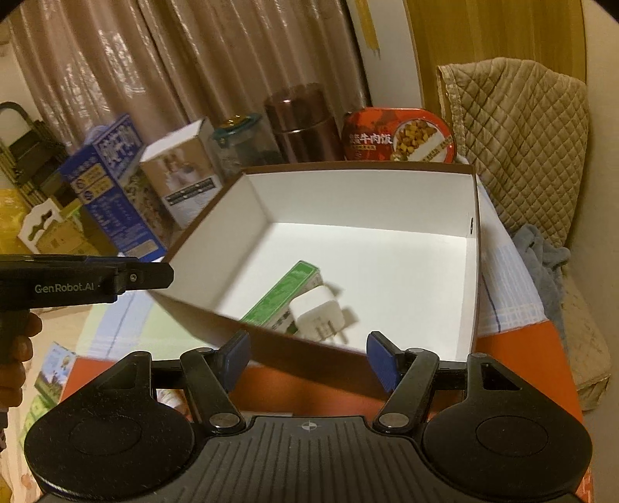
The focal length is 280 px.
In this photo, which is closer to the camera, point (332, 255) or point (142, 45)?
point (332, 255)

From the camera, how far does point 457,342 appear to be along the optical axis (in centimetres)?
27.8

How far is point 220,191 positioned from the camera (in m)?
0.41

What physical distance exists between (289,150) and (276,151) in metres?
0.06

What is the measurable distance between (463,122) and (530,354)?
1.442 ft

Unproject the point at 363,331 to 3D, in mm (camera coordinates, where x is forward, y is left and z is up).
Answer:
(327, -63, -74)

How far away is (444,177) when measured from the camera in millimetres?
310

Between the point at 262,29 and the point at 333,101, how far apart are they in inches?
20.18

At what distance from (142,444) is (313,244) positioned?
41.0 cm

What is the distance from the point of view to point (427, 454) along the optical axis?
45 mm

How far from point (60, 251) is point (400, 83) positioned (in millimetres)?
1465

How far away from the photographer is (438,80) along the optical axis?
17.52 inches

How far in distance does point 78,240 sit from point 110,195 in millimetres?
810

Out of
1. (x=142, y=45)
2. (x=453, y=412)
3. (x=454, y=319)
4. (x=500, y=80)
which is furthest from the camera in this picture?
(x=142, y=45)

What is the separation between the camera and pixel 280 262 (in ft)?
1.45

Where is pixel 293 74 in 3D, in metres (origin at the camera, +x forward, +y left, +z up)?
(1.116, 0.072, 0.888)

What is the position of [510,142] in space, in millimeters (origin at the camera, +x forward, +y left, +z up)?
(451, -416, 259)

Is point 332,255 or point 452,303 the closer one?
point 452,303

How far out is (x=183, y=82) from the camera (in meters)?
1.07

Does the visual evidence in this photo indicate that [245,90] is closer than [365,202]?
No

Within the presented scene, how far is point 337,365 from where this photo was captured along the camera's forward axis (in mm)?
217

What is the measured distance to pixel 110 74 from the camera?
1014mm

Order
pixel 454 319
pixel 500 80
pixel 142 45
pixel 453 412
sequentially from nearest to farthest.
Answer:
1. pixel 453 412
2. pixel 454 319
3. pixel 500 80
4. pixel 142 45
